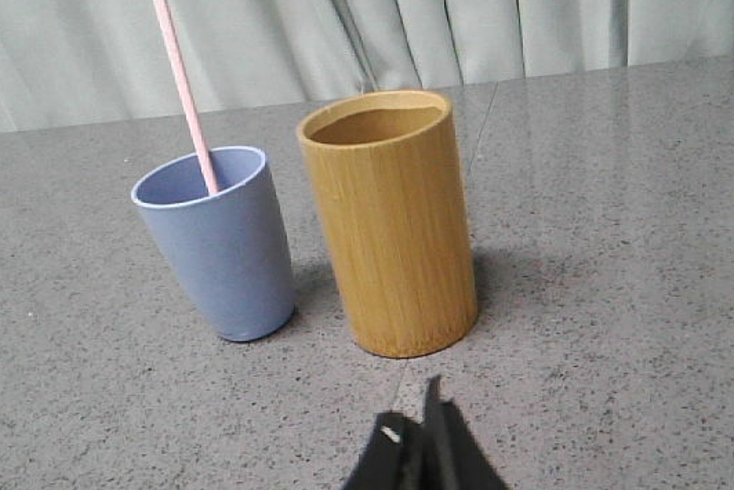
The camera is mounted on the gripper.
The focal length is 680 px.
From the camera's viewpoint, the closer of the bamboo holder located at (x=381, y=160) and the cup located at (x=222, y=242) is the bamboo holder.
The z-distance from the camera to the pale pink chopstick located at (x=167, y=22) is 37.0 cm.
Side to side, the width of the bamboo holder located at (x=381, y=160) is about 7.5 cm.
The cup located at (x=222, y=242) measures 6.7 cm across.
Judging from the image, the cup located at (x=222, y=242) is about 12.0 cm long.
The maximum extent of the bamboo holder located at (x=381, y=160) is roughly 14.9 cm.
